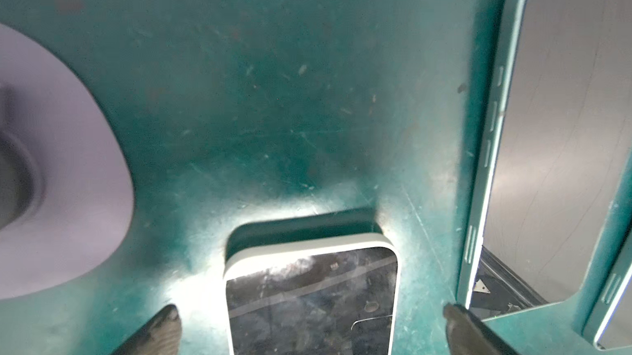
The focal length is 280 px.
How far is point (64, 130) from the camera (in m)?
0.08
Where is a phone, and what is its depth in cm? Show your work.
Position in the image: (311, 334)
Opposite edges: (228, 327), (392, 327)
Apparent span = 392 − 228 = 164 px
True span ≈ 7.4 cm
Distance from the camera = focal length × true span / apparent span = 280 × 7.4 / 164 = 12.6 cm
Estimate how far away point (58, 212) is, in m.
0.09
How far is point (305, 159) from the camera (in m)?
0.10
